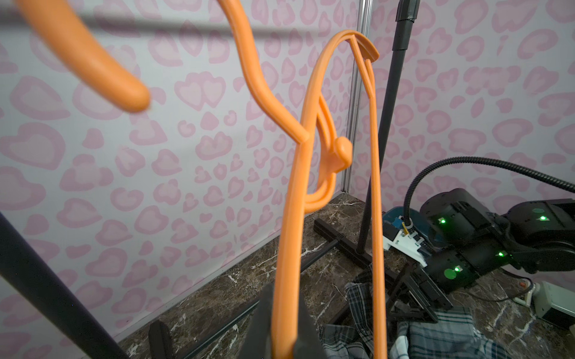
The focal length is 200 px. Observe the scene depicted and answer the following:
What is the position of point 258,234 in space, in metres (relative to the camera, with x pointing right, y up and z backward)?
(-0.083, -0.191, -0.742)

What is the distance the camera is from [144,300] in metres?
0.541

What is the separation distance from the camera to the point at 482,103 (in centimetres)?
56.1

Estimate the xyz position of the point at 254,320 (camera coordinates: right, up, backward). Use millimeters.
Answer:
(-9, -45, -69)

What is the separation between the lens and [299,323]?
0.226 feet

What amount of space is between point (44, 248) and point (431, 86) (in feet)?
3.413

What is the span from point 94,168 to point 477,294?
0.961 meters

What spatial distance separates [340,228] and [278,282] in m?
0.759

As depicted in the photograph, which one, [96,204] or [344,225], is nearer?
[96,204]

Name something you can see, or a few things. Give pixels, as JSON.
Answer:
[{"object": "hanger", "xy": [292, 217]}]

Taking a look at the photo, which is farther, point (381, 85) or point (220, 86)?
point (381, 85)

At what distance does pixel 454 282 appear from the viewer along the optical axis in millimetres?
302

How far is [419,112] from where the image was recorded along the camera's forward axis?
0.686 meters

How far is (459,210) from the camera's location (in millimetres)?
296

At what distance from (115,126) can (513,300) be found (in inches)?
40.22

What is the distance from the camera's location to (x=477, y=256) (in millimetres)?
288

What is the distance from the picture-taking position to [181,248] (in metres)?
0.565

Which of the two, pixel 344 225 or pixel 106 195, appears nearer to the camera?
pixel 106 195
